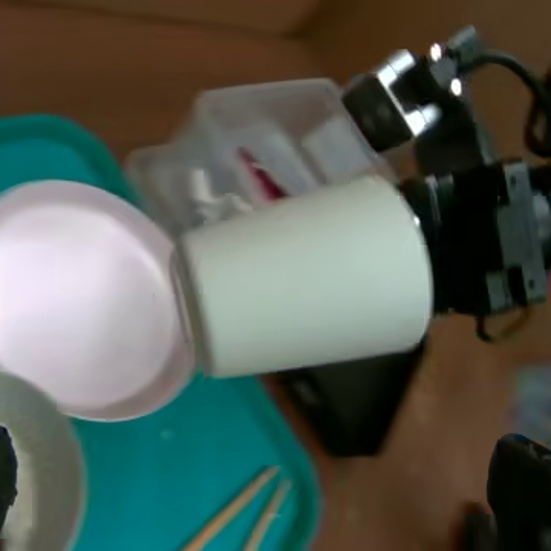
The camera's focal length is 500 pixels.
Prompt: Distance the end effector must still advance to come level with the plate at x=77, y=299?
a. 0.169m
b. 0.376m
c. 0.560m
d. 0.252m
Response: d

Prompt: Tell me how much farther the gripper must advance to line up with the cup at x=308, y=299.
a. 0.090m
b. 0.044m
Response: a

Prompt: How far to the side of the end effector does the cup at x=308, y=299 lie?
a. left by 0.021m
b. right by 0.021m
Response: b

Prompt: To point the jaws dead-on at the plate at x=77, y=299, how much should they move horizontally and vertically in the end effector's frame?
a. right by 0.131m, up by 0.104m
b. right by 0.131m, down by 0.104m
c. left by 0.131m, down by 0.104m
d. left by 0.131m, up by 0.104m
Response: c

